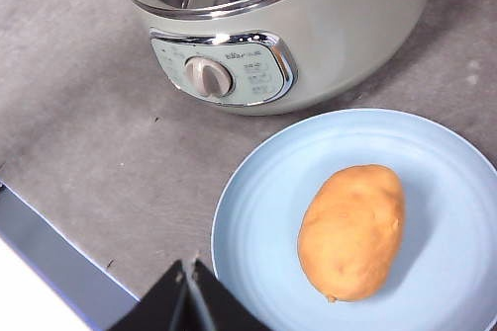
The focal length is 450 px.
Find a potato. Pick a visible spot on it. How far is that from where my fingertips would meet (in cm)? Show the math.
Where the fingertips would meet: pixel (187, 271), depth ≈ 13.4 cm
Potato: pixel (351, 232), depth ≈ 27.4 cm
Ahead = object depth - fingertip depth = 27.4 - 13.4 = 14.0 cm
Right of the fingertips ≈ 10.0 cm
Down from the fingertips ≈ 0.3 cm
Straight-line distance = sqrt(ahead^2 + right^2 + down^2) = sqrt(14.0^2 + 10.0^2 + 0.3^2) = 17.2 cm
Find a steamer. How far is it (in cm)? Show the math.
Pixel: (358, 38)
Edges: (149, 32), (410, 32)
Size in pixels = 410 - 149 = 261 px
Physical size ≈ 20.5 cm
Distance from the camera = focal length * physical size / size in pixels = 450 * 20.5 / 261 = 35.3 cm
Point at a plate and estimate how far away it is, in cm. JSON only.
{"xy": [260, 237], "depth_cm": 35.5}
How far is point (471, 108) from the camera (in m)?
0.339
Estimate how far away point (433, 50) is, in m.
0.374
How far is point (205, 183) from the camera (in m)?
0.407
